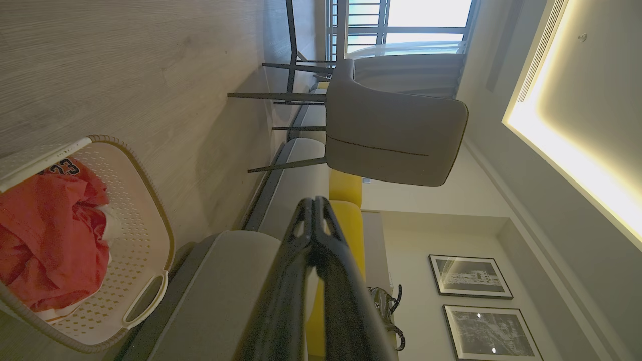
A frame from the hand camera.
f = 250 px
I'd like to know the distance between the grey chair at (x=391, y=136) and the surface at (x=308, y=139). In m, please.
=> Approx. 0.99 meters.
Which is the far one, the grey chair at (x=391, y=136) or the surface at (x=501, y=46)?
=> The surface at (x=501, y=46).
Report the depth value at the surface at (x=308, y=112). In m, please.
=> Approx. 2.18 meters.
